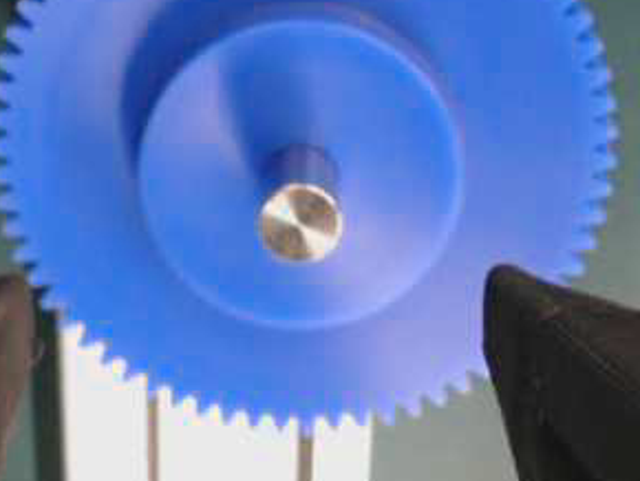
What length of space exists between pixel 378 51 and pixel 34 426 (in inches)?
5.36

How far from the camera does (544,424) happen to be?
0.481 feet

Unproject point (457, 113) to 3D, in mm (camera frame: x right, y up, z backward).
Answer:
(22, 20, -227)

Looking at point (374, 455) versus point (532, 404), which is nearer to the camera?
point (532, 404)

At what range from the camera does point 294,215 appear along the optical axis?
0.205 m

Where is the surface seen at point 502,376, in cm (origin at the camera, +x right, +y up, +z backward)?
(2.1, -1.6, -16.6)

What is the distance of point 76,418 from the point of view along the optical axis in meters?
0.284

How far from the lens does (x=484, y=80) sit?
226 mm

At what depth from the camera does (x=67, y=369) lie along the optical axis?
28.1 cm

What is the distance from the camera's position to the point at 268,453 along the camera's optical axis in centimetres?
28.9

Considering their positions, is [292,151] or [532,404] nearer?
[532,404]

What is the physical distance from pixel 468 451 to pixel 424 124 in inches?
4.57

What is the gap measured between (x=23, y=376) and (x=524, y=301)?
2.42 inches

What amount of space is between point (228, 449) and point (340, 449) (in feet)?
0.076

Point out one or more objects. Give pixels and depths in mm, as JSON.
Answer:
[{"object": "small gear", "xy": [301, 159], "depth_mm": 214}]

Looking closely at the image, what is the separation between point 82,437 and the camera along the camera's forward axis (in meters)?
0.286

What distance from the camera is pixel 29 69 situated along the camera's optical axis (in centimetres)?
22.7
